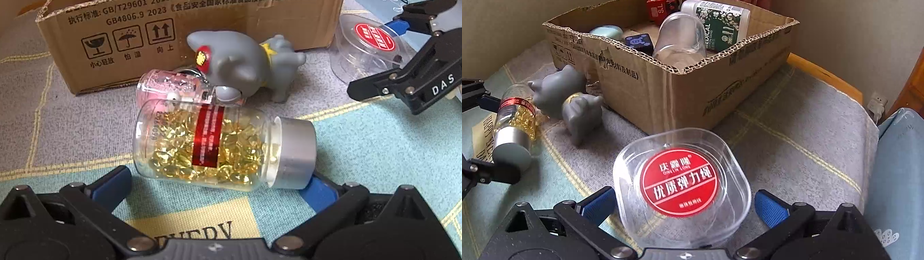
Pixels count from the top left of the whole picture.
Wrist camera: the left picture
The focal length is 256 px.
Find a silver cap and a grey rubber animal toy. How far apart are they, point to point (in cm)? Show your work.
Silver cap: at (295, 153), depth ≈ 11.9 cm
Grey rubber animal toy: at (239, 70), depth ≈ 14.5 cm
Difference across the image ≈ 5.1 cm
Depth difference = 14.5 - 11.9 = 2.6 cm
Straight-line distance = sqrt(difference across the image^2 + depth difference^2) = sqrt(5.1^2 + 2.6^2) = 5.7 cm
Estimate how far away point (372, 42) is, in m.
0.189
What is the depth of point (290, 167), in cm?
11.9
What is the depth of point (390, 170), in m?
0.151
